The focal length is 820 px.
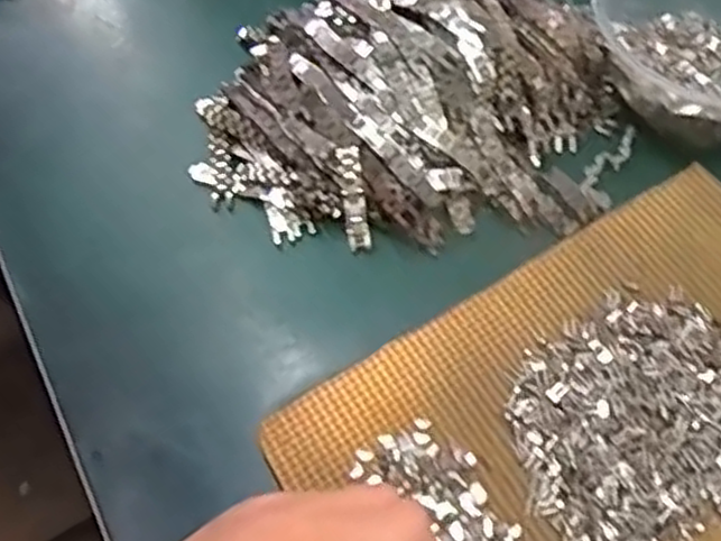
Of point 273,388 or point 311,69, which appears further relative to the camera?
point 311,69

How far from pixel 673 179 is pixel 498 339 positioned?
0.13 meters

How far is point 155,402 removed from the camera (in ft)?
1.27

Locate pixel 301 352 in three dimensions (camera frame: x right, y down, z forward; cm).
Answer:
(-2.8, 3.9, 40.0)

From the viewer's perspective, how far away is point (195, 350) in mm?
397

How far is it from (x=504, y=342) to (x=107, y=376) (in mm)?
187

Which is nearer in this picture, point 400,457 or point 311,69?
point 400,457

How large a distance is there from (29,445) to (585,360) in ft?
3.31

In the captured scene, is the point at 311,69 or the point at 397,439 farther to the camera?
the point at 311,69

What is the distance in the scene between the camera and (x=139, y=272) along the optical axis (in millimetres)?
424

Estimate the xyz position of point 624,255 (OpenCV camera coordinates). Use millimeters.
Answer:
(130, -8, 401)

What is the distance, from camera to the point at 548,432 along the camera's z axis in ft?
1.17

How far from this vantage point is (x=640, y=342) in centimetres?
36.8

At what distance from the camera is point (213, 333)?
0.40 meters

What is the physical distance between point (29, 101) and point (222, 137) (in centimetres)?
14.6

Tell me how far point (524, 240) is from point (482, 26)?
0.11 metres

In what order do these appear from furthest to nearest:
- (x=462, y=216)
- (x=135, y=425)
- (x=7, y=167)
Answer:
(x=7, y=167) > (x=462, y=216) > (x=135, y=425)

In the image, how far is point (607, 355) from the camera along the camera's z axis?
367 mm

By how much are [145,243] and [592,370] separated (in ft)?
0.76

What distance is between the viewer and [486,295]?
1.295 ft

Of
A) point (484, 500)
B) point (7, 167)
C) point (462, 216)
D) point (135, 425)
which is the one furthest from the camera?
point (7, 167)

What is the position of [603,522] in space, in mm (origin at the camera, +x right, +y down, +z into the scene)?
(99, 102, 335)

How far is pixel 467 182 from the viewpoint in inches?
16.49
